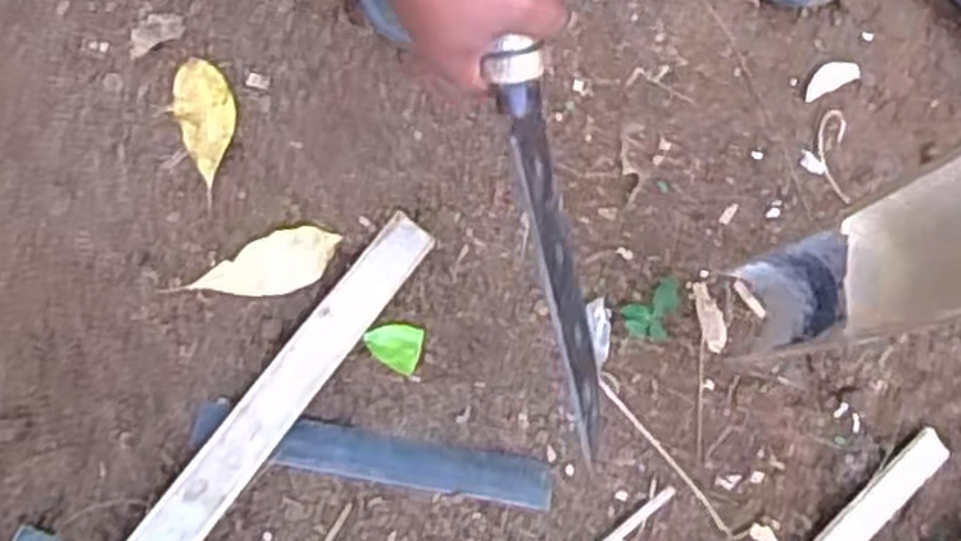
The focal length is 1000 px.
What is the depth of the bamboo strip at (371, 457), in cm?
68.6
